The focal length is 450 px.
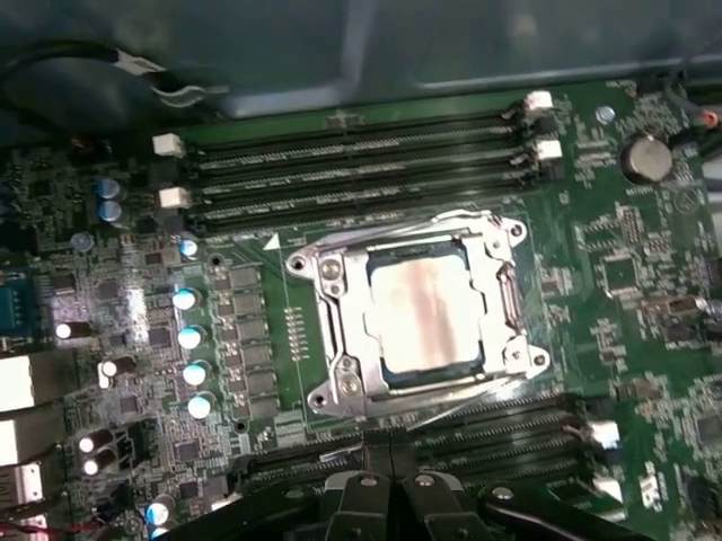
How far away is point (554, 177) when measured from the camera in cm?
17.7

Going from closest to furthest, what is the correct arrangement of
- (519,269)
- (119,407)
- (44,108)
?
(44,108), (119,407), (519,269)

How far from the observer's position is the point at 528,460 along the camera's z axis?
18.3cm

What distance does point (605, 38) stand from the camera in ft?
0.56

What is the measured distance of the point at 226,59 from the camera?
14.8 centimetres

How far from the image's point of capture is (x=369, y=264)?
0.18m

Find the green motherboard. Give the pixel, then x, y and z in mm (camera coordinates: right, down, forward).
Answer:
(643, 293), at (127, 8, 198)

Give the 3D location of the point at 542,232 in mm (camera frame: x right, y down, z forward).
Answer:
(80, -19, 194)

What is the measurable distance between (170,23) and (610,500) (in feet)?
0.75

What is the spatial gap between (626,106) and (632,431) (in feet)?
0.48

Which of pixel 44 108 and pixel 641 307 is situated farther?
pixel 641 307

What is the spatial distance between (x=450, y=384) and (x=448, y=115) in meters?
0.11

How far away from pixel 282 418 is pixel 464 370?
2.98 inches

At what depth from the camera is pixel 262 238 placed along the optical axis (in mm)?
182

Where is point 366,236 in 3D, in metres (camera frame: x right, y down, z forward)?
(0.003, -0.016, 0.183)

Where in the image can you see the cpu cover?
(351,327)

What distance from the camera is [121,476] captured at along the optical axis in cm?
17.0

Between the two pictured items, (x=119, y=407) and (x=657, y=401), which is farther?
(x=657, y=401)

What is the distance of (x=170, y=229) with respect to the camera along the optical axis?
6.34 inches
